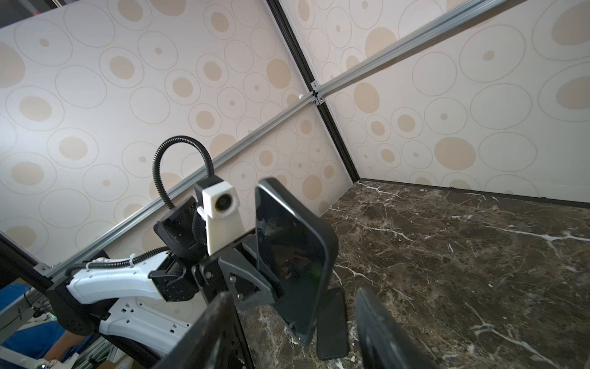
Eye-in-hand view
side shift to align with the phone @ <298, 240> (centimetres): right by 0.4
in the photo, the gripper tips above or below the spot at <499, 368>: above
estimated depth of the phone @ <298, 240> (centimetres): 13.3
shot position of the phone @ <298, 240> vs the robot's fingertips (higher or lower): higher
